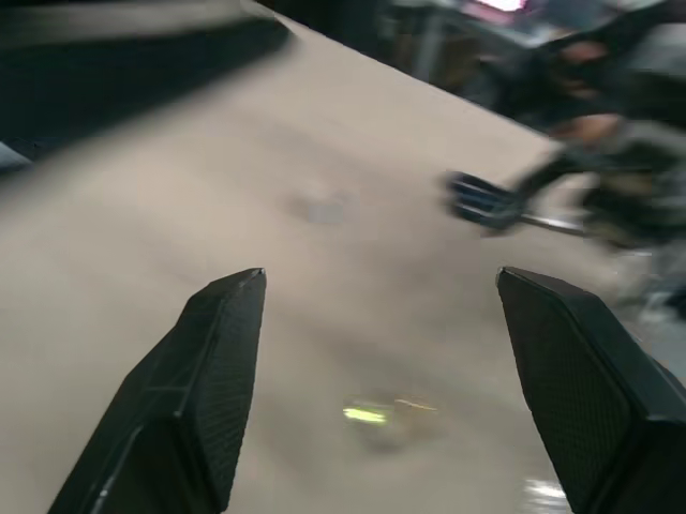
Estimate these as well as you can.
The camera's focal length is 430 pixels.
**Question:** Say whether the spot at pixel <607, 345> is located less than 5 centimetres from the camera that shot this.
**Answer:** no

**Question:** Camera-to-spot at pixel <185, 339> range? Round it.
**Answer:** Close to 7 centimetres.

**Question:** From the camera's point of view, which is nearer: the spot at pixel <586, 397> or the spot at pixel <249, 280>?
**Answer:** Closer: the spot at pixel <586, 397>

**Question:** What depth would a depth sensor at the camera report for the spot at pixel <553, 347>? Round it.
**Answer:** It's 7 centimetres away.

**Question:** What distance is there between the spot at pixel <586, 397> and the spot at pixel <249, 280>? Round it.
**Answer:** Somewhere around 7 centimetres.

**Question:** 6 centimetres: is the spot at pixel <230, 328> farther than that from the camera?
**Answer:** yes

